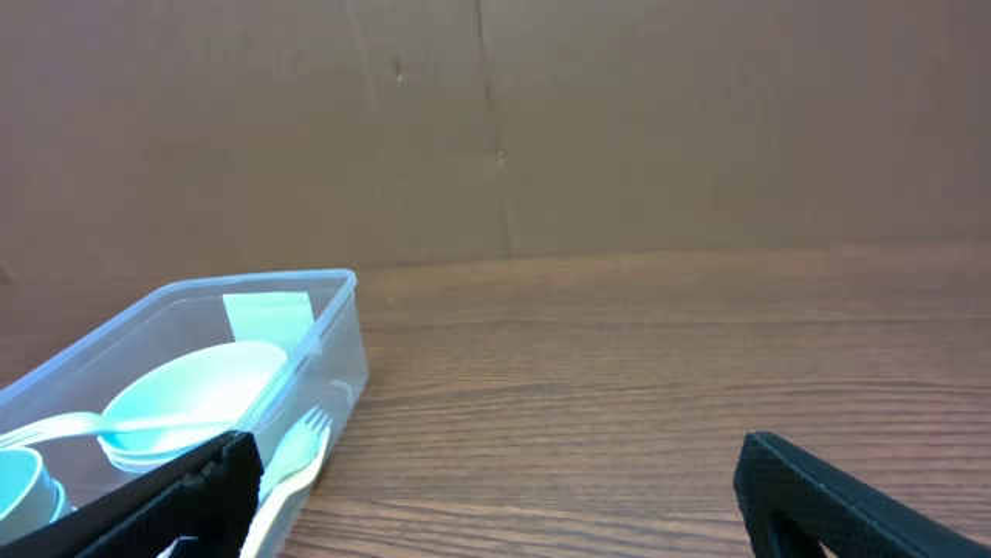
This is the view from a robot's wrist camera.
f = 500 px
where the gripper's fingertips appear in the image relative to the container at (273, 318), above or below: Below.
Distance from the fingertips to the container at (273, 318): 39.4 cm.
